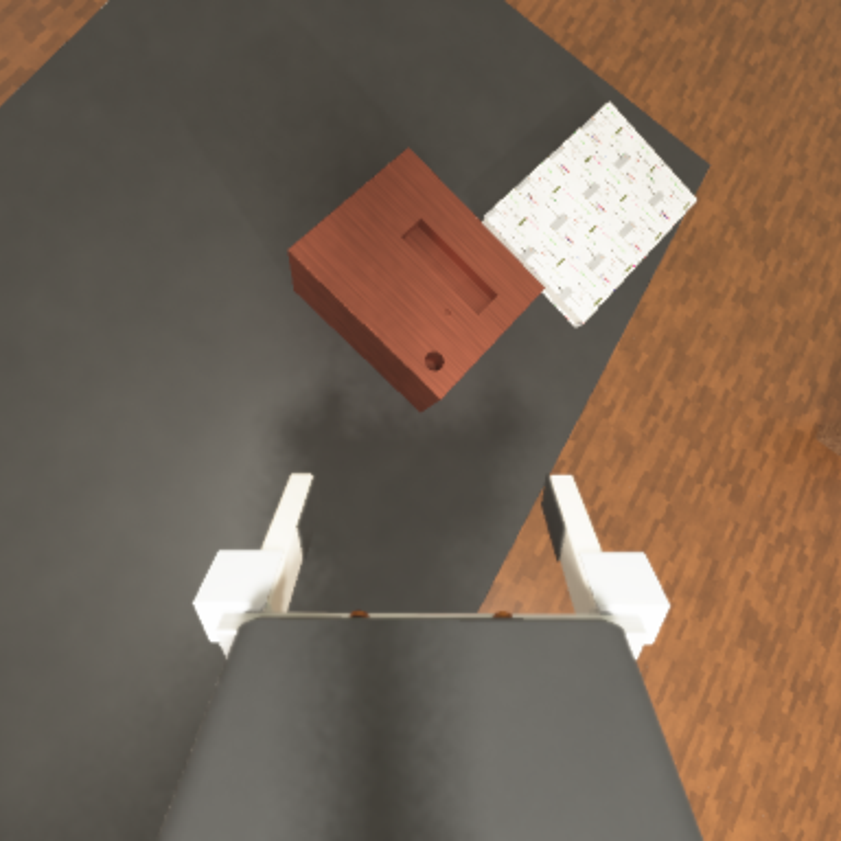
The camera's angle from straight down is 14 deg.
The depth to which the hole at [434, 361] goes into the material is 1.1 inches.
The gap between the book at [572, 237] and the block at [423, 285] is 1.9 inches.
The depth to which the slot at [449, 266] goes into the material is 0.5 inches.
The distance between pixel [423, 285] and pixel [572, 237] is 8.1 inches.
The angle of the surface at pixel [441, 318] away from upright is 89 deg.
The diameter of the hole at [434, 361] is 0.6 inches.
